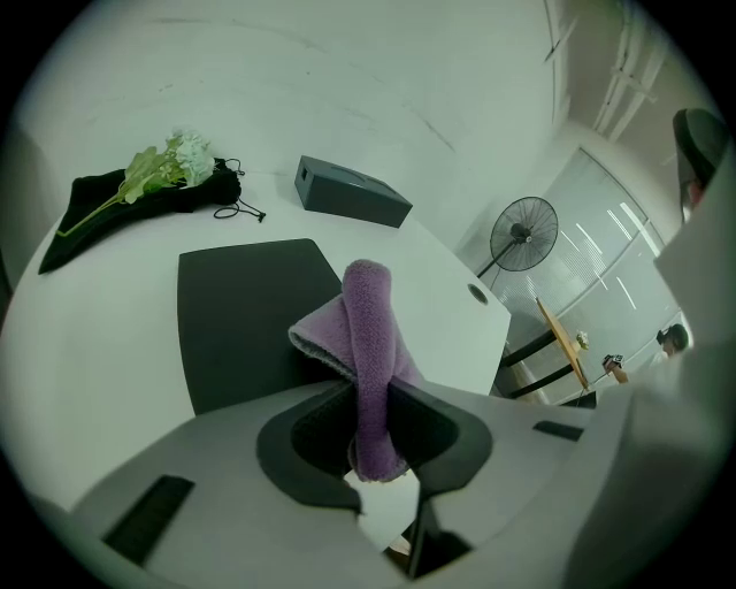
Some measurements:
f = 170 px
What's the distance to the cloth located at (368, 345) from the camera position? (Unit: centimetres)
About 9.7 centimetres
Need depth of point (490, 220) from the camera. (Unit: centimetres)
About 167.6 centimetres
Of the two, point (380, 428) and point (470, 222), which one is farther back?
Point (470, 222)
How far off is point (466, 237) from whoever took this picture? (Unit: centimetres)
About 165.3 centimetres
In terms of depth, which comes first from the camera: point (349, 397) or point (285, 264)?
Point (349, 397)
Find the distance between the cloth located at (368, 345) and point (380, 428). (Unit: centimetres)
About 5.1 centimetres
